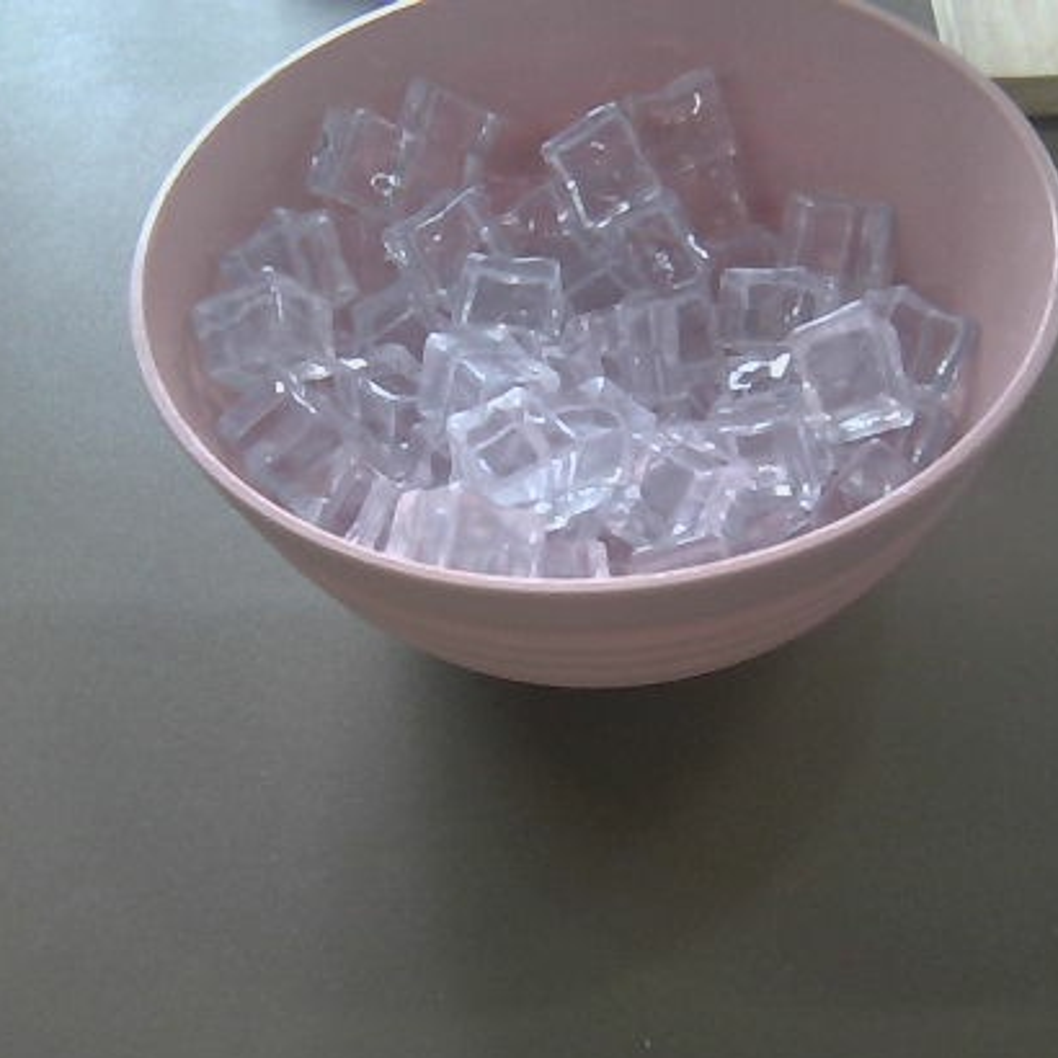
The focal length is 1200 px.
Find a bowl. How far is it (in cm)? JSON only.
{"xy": [852, 104], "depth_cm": 29.6}
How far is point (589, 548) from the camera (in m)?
0.252
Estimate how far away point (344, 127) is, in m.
0.297
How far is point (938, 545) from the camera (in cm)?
33.0
